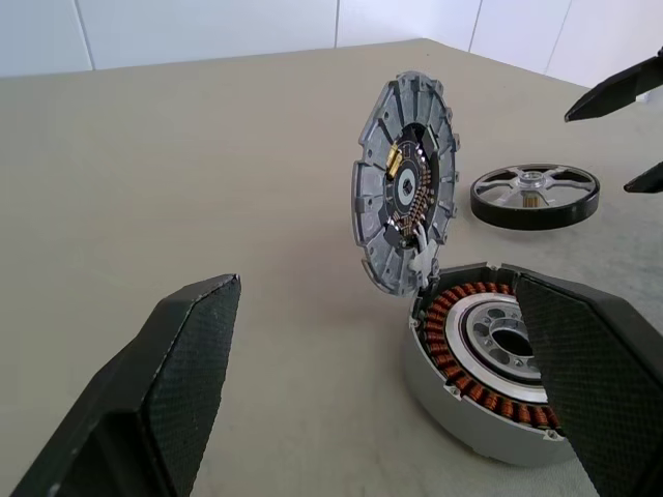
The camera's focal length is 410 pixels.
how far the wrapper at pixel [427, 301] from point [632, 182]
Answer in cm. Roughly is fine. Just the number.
no wrapper visible

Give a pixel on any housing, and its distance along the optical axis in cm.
[481, 363], 14 centimeters

